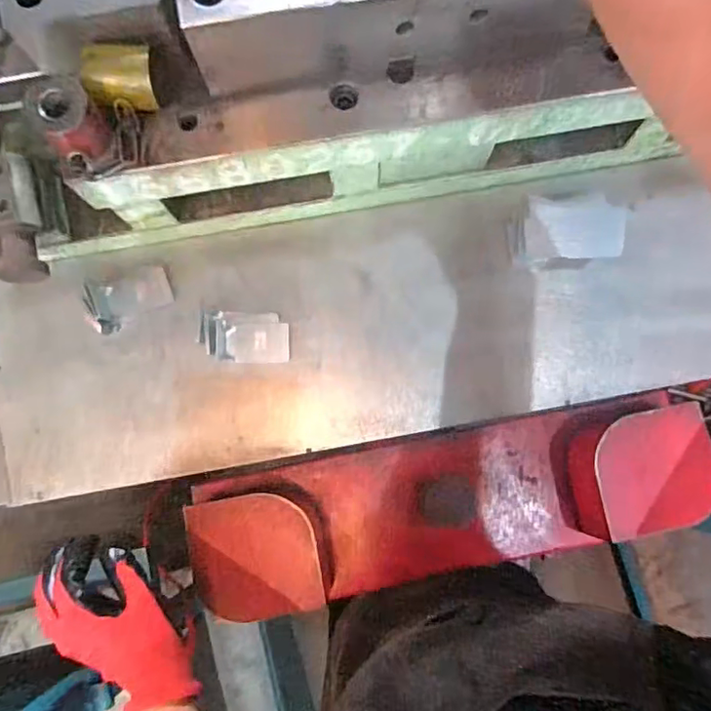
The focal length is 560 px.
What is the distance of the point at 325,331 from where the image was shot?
538 millimetres

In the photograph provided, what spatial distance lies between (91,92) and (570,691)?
45.5 cm

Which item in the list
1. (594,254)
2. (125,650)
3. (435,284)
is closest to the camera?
(125,650)

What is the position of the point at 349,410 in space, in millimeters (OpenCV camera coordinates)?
(-5, 53, 528)

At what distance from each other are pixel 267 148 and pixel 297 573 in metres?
0.372

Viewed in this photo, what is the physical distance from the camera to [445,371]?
1.746ft

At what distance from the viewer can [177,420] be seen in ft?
1.739

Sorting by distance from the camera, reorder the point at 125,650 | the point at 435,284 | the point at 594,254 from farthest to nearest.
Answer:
the point at 435,284 > the point at 594,254 > the point at 125,650

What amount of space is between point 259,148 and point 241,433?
0.246m

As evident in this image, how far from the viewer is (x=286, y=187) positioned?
0.518 m

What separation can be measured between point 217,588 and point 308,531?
0.323 feet

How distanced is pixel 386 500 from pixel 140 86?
17.40 inches

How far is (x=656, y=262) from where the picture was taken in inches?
21.74

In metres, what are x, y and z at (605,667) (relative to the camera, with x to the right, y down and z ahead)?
(0.116, 0.145, 0.243)

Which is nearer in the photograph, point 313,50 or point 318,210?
point 313,50

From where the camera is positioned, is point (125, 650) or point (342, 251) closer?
point (125, 650)

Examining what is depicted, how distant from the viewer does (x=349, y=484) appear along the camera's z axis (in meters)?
0.622

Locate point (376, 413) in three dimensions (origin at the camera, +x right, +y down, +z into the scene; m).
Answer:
(0.021, 0.056, 0.527)

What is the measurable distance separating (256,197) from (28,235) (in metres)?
0.188

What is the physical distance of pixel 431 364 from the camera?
0.534 metres

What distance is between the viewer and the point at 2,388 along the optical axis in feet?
1.751

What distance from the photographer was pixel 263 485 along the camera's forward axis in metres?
0.632

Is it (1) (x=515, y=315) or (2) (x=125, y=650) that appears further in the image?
(1) (x=515, y=315)
